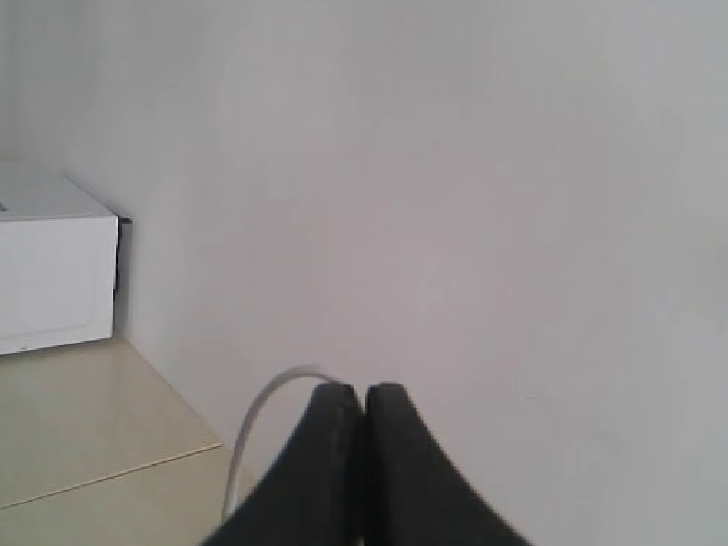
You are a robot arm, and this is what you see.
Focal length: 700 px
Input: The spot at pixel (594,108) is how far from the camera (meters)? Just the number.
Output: 0.550
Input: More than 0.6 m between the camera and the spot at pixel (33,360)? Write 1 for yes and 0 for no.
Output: 1
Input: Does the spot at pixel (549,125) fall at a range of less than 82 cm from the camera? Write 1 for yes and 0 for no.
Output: 1
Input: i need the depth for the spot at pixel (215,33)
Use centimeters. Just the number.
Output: 98.1
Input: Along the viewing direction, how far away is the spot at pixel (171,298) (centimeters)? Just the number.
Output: 120.4
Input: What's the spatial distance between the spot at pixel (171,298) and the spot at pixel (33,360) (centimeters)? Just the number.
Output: 28.4
